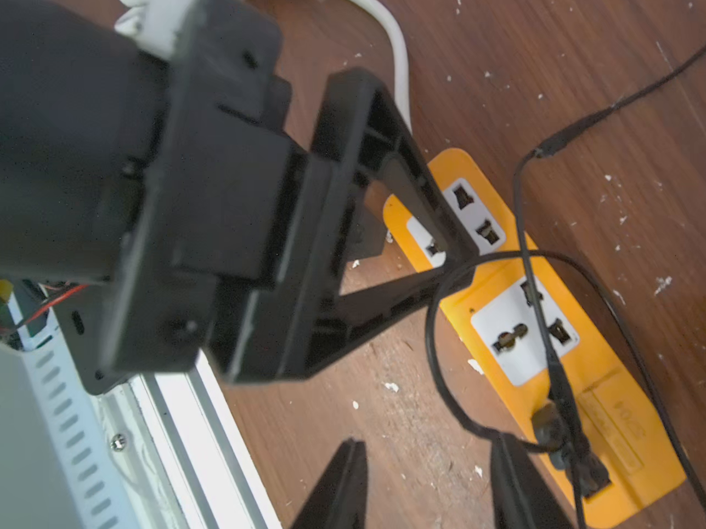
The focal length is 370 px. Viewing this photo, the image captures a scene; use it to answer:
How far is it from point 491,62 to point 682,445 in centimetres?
19.4

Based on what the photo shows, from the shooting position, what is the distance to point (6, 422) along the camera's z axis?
1.005 ft

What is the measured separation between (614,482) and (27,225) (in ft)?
0.660

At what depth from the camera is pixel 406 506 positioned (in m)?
0.196

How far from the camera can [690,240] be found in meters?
0.147

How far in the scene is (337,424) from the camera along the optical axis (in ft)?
0.694

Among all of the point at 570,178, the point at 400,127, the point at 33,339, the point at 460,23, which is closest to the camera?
the point at 400,127

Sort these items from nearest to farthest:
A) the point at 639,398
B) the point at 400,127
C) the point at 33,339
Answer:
the point at 400,127 → the point at 639,398 → the point at 33,339

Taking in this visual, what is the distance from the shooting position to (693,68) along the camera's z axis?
0.146 m

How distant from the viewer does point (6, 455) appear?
1.001ft

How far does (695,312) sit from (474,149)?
12.5 cm

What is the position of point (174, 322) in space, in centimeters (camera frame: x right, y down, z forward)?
(-3.1, 0.9, 7.2)

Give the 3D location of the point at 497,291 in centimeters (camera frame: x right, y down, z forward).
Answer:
(6.8, 1.2, 16.5)

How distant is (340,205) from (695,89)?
0.185 meters

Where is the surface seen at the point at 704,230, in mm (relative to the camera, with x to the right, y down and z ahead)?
(161, -14, 145)

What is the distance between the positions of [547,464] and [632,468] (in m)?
0.036

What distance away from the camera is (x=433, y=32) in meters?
0.192

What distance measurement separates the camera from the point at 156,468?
0.259 m

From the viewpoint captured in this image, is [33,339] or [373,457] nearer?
[373,457]

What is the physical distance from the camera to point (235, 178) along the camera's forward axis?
72 millimetres

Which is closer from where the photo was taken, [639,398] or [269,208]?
[269,208]

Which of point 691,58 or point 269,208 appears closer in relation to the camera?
point 269,208
